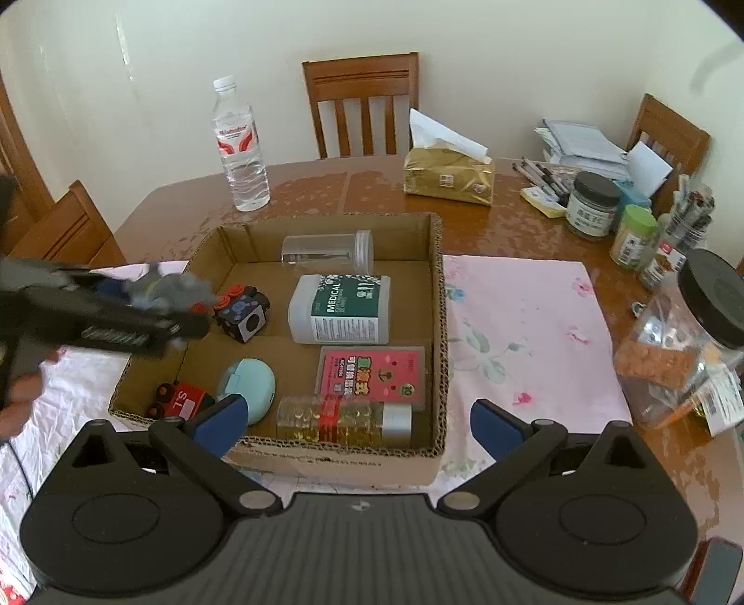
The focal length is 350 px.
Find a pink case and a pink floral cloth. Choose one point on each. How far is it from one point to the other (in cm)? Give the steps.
Pink case: at (372, 377), depth: about 26.8 cm
Pink floral cloth: at (526, 335), depth: about 31.1 cm
Offset in the image plane: about 15.4 cm
Depth offset = 31.1 - 26.8 = 4.3 cm
Straight-line distance = sqrt(offset in the image plane^2 + depth offset^2) = sqrt(15.4^2 + 4.3^2) = 16.0 cm
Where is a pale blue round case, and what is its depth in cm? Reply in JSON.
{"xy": [249, 386], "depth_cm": 26.4}
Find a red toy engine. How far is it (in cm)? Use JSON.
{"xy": [184, 400], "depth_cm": 25.4}
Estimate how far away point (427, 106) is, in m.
1.035
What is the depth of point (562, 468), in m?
0.080
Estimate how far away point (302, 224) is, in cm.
35.6
